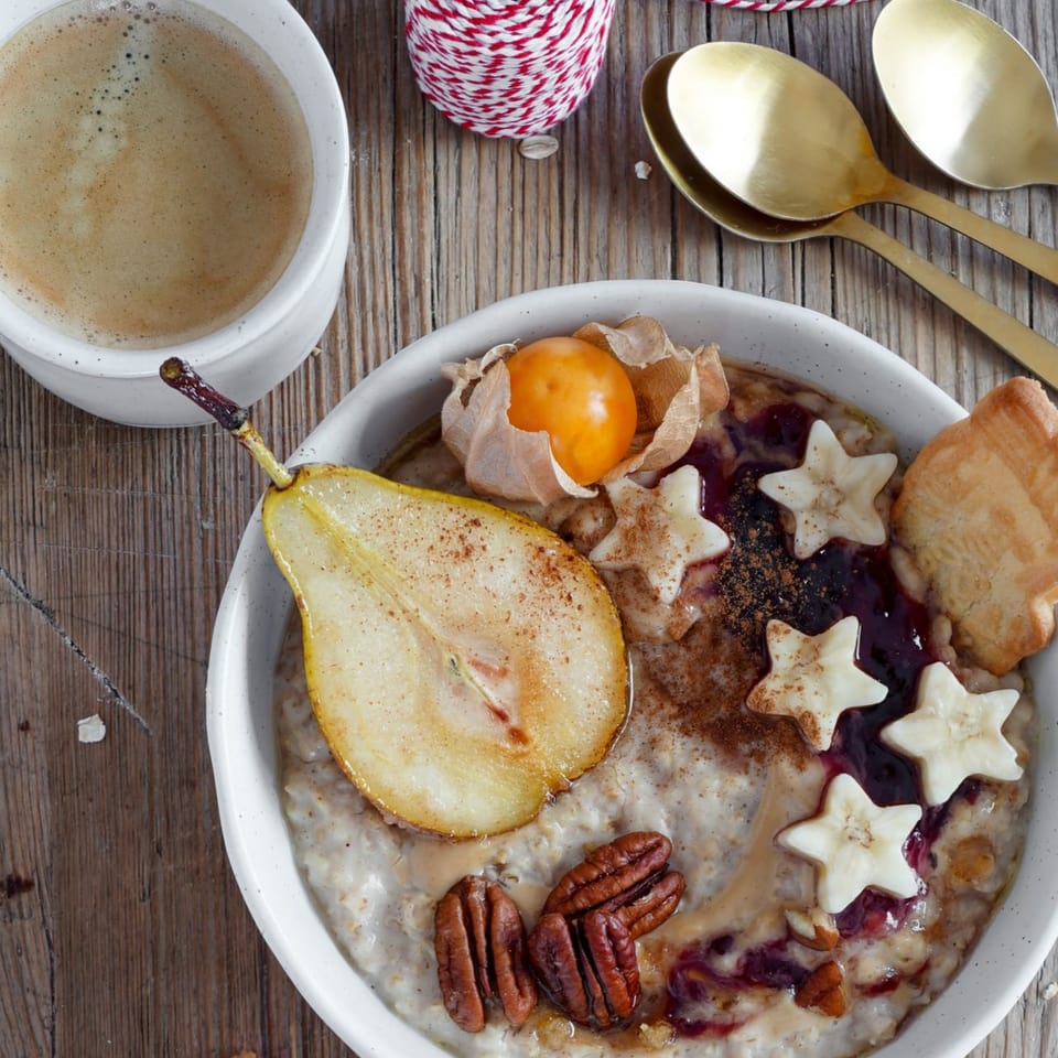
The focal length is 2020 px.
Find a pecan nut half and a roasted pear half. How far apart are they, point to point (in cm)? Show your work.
Pecan nut half: pixel (482, 954), depth ~ 37.9 cm
Roasted pear half: pixel (440, 641), depth ~ 37.9 cm
Offset across the image ~ 5.9 cm
Depth offset = 37.9 - 37.9 = 0.0 cm
Straight-line distance = sqrt(offset across the image**2 + depth offset**2) = sqrt(5.9**2 + 0.0**2) = 5.9 cm
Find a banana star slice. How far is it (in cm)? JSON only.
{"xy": [954, 734], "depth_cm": 38.2}
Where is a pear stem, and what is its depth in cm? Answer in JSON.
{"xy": [225, 417], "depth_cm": 35.6}
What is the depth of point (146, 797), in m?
0.42
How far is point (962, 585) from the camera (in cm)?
38.8
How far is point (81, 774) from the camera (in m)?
0.42
